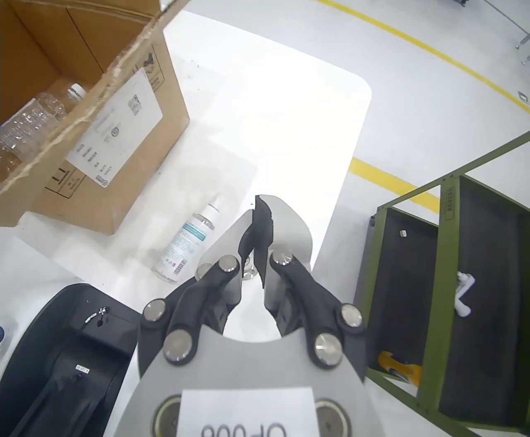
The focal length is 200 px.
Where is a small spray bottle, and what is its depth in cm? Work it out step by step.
Pixel: (184, 245)
Endpoints: (161, 278), (219, 195)
Apparent size = √((219 - 161)² + (278 - 195)²) = 101 px
Real size ≈ 13.7 cm
Depth = focal length · real size / apparent size = 200 · 13.7 / 101 = 27.1 cm
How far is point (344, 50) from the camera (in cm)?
139.5
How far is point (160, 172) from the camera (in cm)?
32.8
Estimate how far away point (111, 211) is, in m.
0.267
